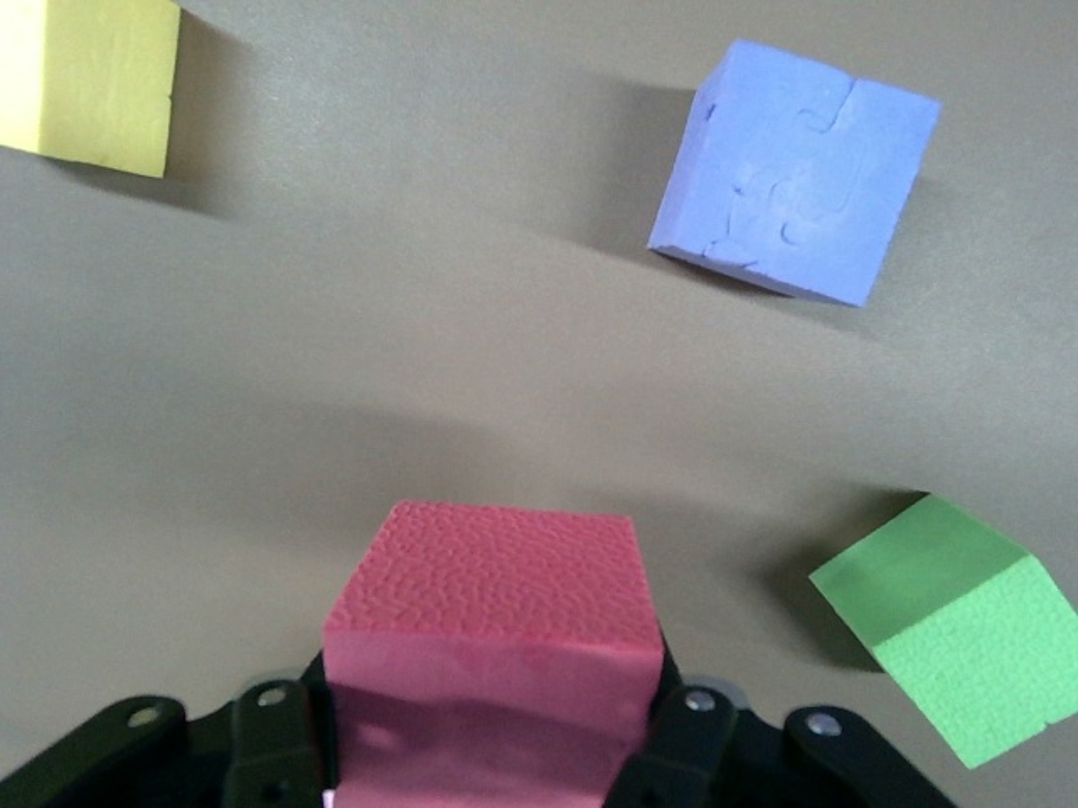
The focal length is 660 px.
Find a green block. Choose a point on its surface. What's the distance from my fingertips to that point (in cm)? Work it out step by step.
Where the fingertips would meet: at (503, 657), depth: about 16.4 cm
Green block: at (955, 623), depth: about 21.2 cm
Forward = object depth - fingertip depth = 21.2 - 16.4 = 4.8 cm
Right of the fingertips: about 14.5 cm
Down from the fingertips: about 0.8 cm
Straight-line distance = sqrt(forward^2 + right^2 + down^2) = sqrt(4.8^2 + 14.5^2 + 0.8^2) = 15.3 cm
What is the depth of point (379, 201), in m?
0.252
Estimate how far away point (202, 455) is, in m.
0.279
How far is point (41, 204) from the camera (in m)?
0.259
